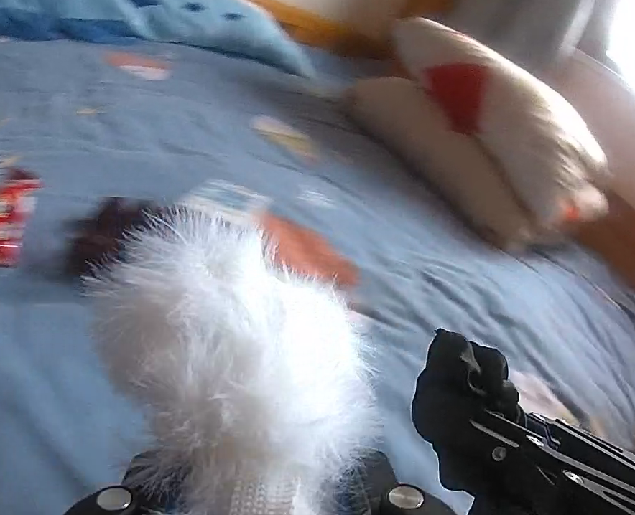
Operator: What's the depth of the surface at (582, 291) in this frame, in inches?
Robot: The surface at (582, 291) sits about 29.2 inches away.
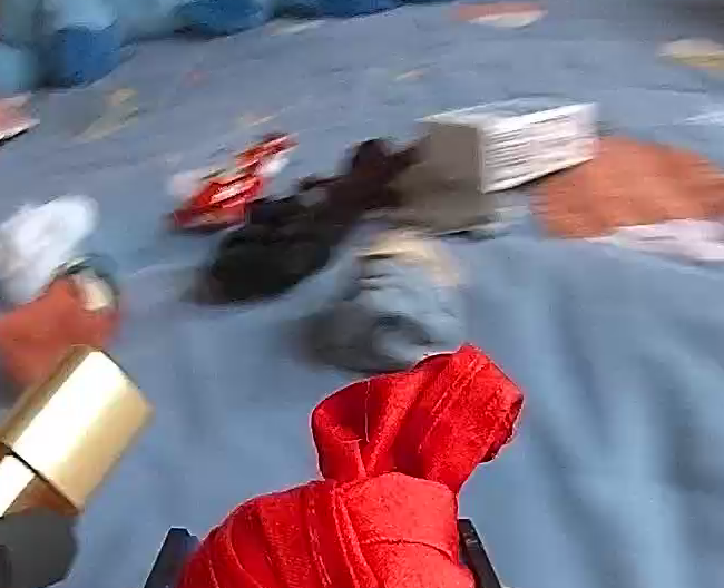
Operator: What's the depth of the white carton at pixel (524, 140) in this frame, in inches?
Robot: The white carton at pixel (524, 140) sits about 14.9 inches away.
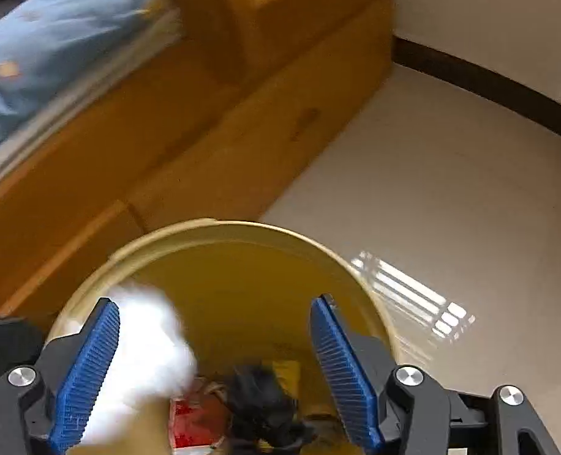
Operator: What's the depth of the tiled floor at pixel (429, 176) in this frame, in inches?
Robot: The tiled floor at pixel (429, 176) sits about 26.3 inches away.
